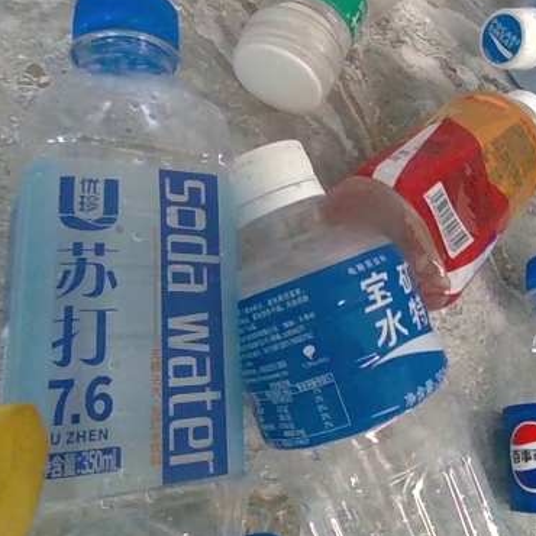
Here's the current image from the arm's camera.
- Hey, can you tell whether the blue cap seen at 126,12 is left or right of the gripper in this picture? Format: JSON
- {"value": "left"}
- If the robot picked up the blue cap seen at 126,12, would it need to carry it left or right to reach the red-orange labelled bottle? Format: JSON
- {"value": "right"}
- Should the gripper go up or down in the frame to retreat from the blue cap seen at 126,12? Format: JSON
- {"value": "down"}
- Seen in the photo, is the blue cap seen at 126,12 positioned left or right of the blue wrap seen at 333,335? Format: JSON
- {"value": "left"}
